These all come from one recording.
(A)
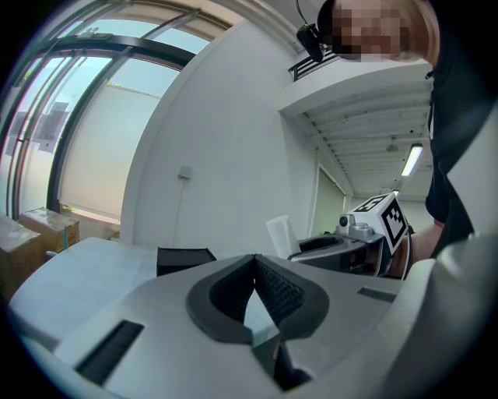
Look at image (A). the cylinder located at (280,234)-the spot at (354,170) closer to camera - the cylinder located at (280,234)
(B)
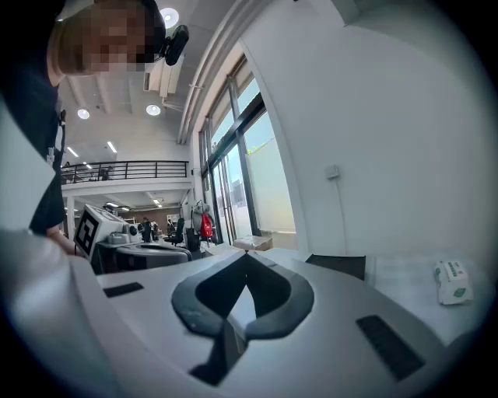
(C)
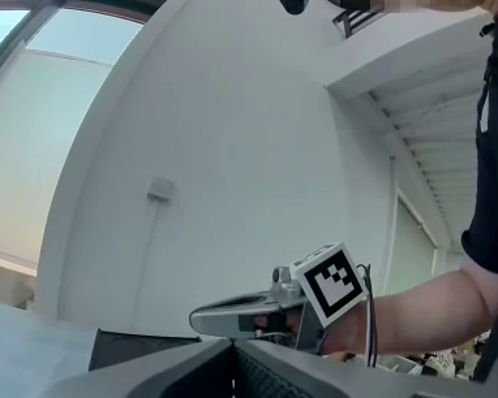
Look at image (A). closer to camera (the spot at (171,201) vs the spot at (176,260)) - the spot at (176,260)
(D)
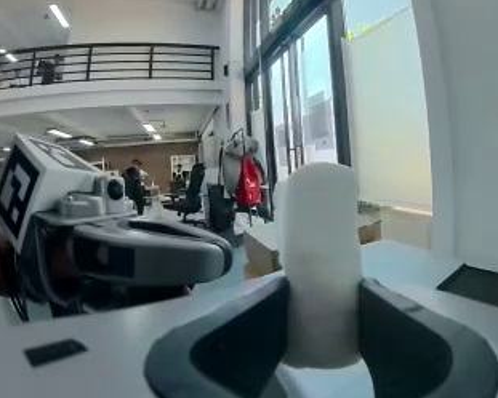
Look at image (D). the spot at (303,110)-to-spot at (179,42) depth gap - 71 in
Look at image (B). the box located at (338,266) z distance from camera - 14 in
